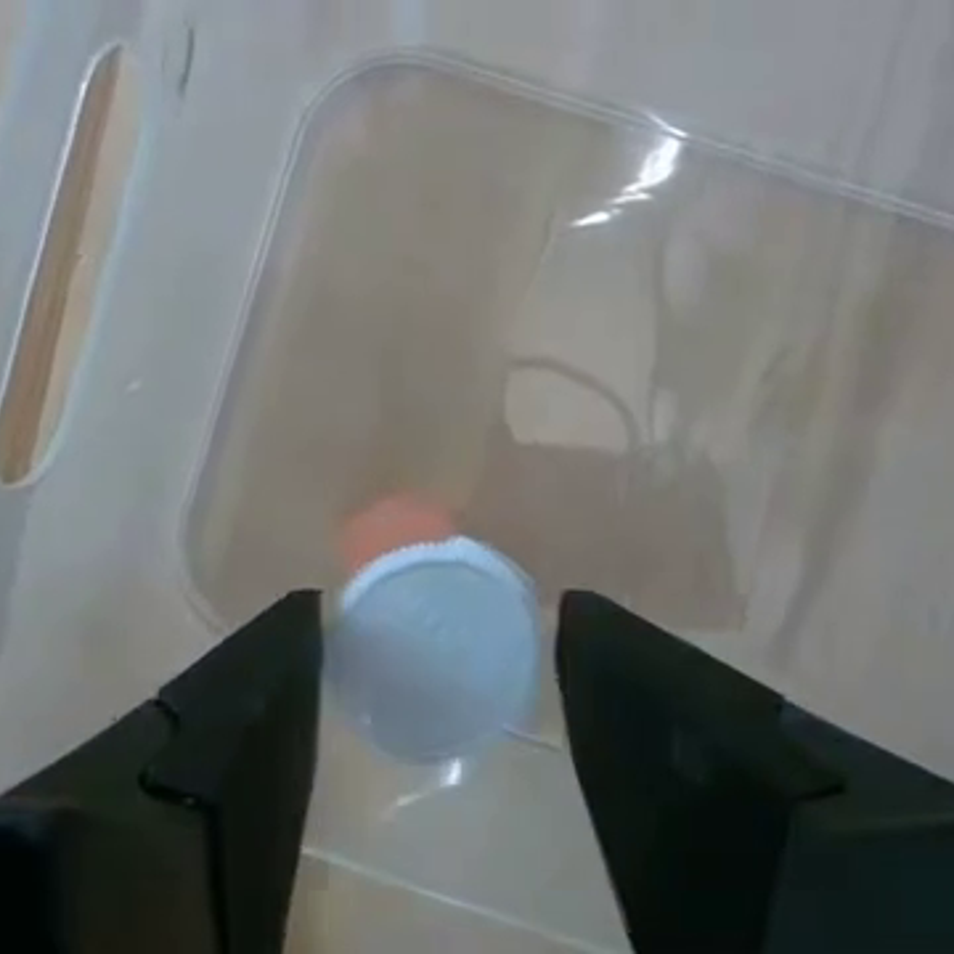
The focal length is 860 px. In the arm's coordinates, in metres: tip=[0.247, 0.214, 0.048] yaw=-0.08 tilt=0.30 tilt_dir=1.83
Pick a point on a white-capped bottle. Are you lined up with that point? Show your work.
White-capped bottle: at (430, 632)
Going straight down, the gripper lands at: (455, 633)
Error right in the image ≈ -0.003 m
Error up in the image ≈ 0.001 m
Image right, in the arm's axes = (cos(yaw), sin(yaw)) = (cos(-0.08), sin(-0.08)) = (0.997, -0.080)
Image up, in the arm's axes = (-sin(yaw), cos(yaw)) = (0.080, 0.997)
Move = error right × image right + error up × image up = -0.003 × (0.997, -0.080) + 0.001 × (0.080, 0.997) = (-0.003, 0.001) m
Goal = tip + move = (0.247, 0.214) + (-0.003, 0.001) = (0.244, 0.215) m
Length of the move = √((-0.003)² + 0.001²) = 0.003 m
Lined up (within 0.02 m)? 0.003 < 0.02, so yes
